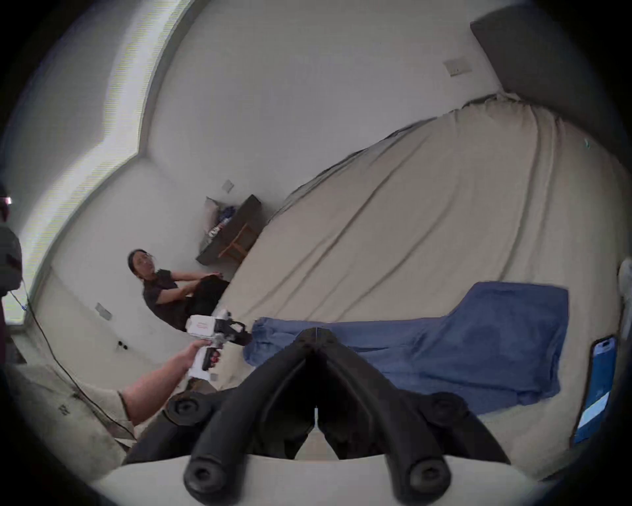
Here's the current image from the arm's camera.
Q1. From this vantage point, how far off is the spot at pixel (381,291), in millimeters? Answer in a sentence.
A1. In this image, the depth of the spot at pixel (381,291) is roughly 362 millimeters.

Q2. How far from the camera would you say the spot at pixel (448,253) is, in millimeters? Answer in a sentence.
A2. Looking through the camera, the spot at pixel (448,253) is about 302 millimeters away.

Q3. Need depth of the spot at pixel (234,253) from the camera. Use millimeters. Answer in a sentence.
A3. The spot at pixel (234,253) lies at roughly 1696 millimeters from the camera.

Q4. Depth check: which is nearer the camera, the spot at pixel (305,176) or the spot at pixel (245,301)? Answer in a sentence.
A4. Comparing the spot at pixel (305,176) with the spot at pixel (245,301), the nearer to the camera is the spot at pixel (245,301).

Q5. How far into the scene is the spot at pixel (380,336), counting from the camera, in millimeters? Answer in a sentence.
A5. Seen from the camera, the spot at pixel (380,336) lies at a depth of 291 millimeters.

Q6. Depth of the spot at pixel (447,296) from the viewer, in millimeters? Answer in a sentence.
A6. The camera sees the spot at pixel (447,296) at a depth of 256 millimeters.

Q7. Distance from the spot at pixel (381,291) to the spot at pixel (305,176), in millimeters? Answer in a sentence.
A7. Between the spot at pixel (305,176) and the spot at pixel (381,291), the distance is 1322 millimeters.

